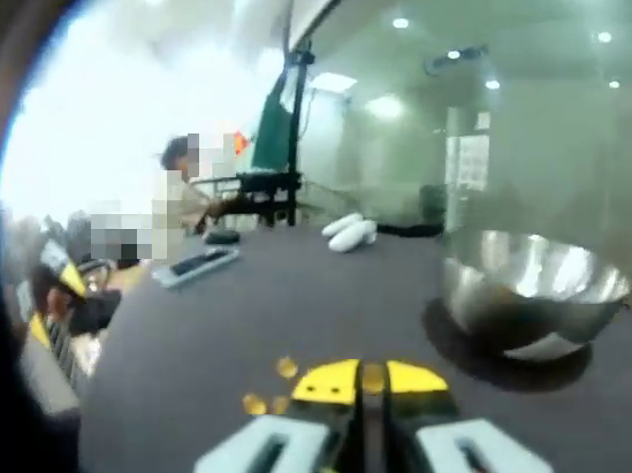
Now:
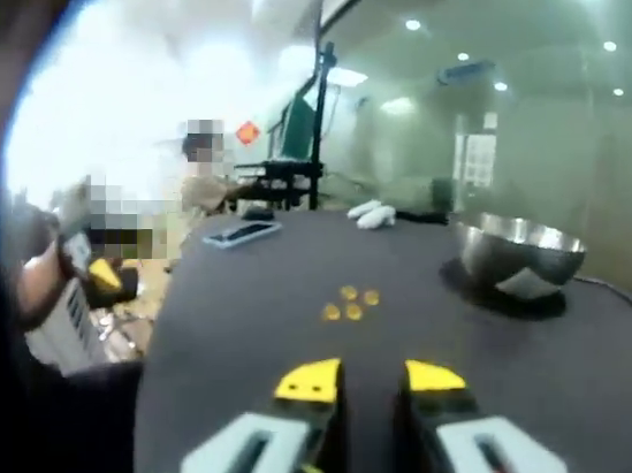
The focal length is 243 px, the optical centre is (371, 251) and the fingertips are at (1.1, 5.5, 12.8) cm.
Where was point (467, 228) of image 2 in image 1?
[460, 268]
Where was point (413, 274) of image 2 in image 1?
[392, 307]
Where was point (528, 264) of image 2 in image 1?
[548, 328]
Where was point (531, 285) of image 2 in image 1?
[553, 352]
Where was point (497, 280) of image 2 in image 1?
[506, 346]
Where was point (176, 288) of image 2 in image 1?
[120, 330]
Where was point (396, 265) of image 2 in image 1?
[373, 296]
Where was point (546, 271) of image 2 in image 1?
[574, 329]
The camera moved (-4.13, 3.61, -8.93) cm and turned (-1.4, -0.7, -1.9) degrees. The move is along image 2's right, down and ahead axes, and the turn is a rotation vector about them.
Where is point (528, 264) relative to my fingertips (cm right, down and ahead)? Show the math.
Same point in image 1: (548, 328)
Lens distortion: too large to triangulate
Depth ~ 20.2 cm
Right of the camera ~ 15.4 cm
Down from the camera ~ 1.3 cm
Offset = (right, down, depth) - fingertips = (15.4, 1.3, 20.2) - (1.1, 5.5, 12.8) = (14.3, -4.2, 7.4) cm
Between the fingers? no
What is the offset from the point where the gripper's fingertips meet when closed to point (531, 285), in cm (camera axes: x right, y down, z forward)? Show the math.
Same point in image 1: (553, 352)
Lens distortion: too large to triangulate
Depth ~ 21.6 cm
Right of the camera ~ 16.9 cm
Down from the camera ~ 3.7 cm
Offset = (right, down, depth) - fingertips = (16.9, 3.7, 21.6) - (1.1, 5.5, 12.8) = (15.8, -1.8, 8.8) cm
Between the fingers? no
